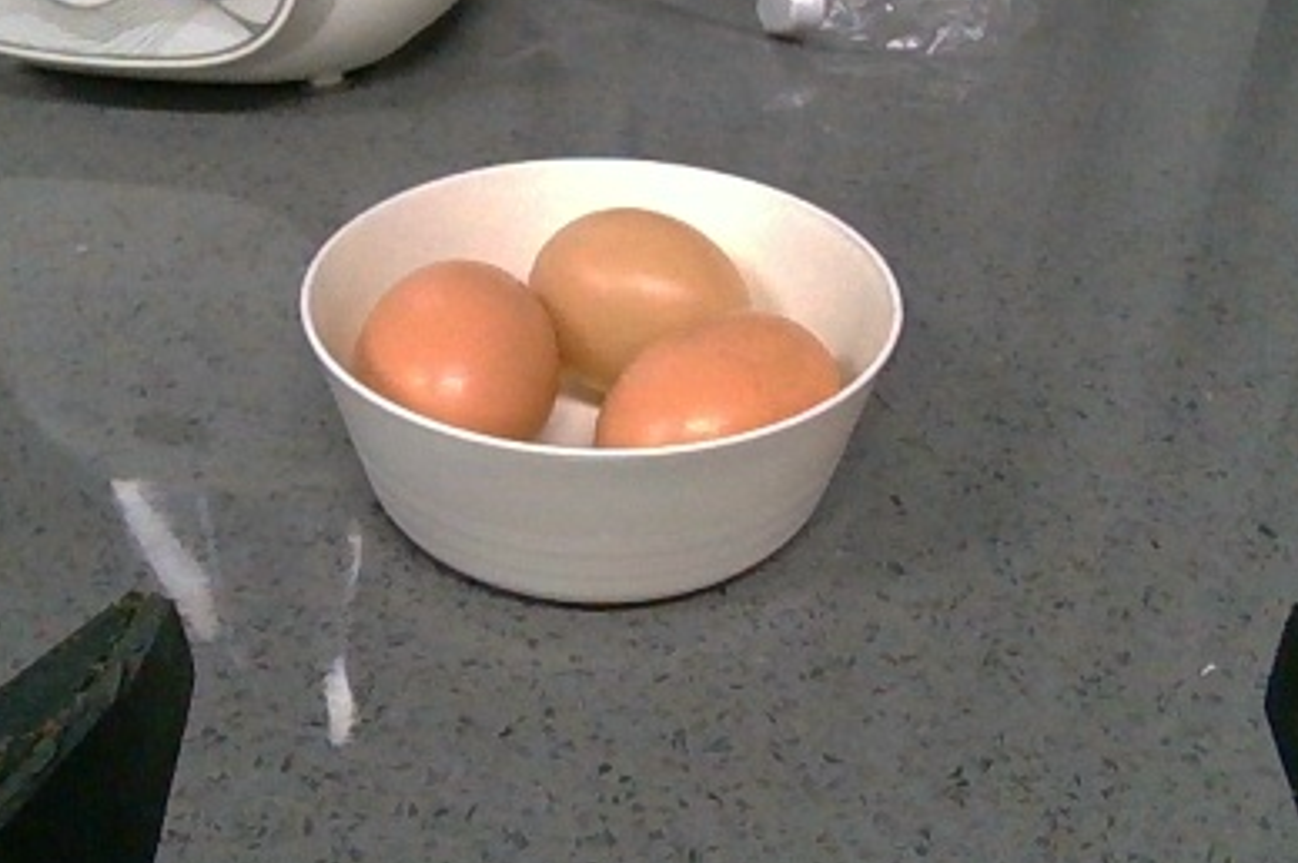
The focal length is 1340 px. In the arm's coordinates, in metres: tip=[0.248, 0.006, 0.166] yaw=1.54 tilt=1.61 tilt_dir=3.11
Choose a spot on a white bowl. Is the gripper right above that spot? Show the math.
White bowl: pixel (603, 473)
Spot straight below the gripper: below the picture
Offset right in the picture ~ -0.009 m
Offset up in the picture ~ 0.109 m
Picture right, in the arm's axes = (cos(yaw), sin(yaw)) = (cos(1.54), sin(1.54)) = (0.031, 1.000)
Picture up, in the arm's axes = (-sin(yaw), cos(yaw)) = (-1.000, 0.031)
Move = offset right * picture right + offset up * picture up = -0.009 * (0.031, 1.000) + 0.109 * (-1.000, 0.031) = (-0.109, -0.006) m
Target = tip + move = (0.248, 0.006) + (-0.109, -0.006) = (0.139, 0.000) m
Distance to move = sqrt((-0.109)**2 + (-0.006)**2) = 0.109 m
Lined up (within 0.02 m)? 0.109 >= 0.02, so no
